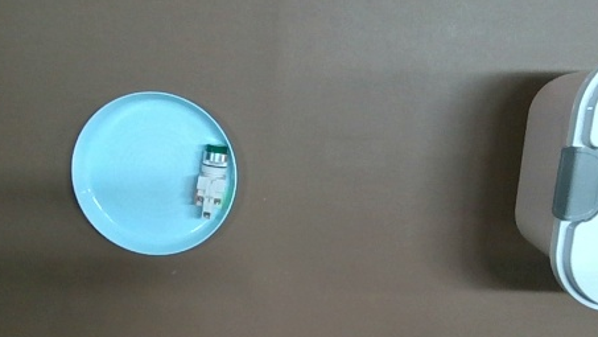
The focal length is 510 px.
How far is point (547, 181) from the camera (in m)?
0.48
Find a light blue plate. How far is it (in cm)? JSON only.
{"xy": [139, 151], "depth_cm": 58.0}
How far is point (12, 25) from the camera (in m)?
0.55
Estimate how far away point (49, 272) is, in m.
0.61
